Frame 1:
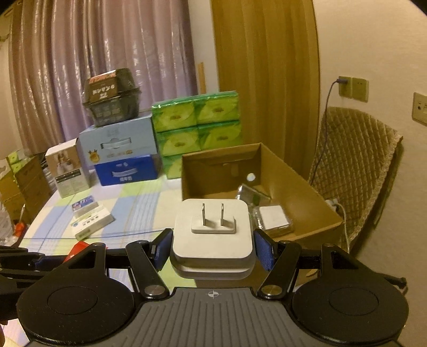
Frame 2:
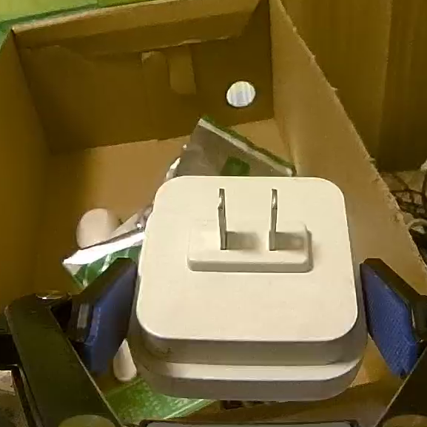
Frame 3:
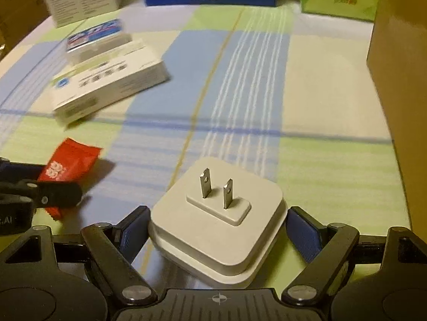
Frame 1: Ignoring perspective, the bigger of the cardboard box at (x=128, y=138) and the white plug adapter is the cardboard box.
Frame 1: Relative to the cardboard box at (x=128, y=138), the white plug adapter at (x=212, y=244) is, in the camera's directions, 270 millimetres right, 182 millimetres down and 469 millimetres back.
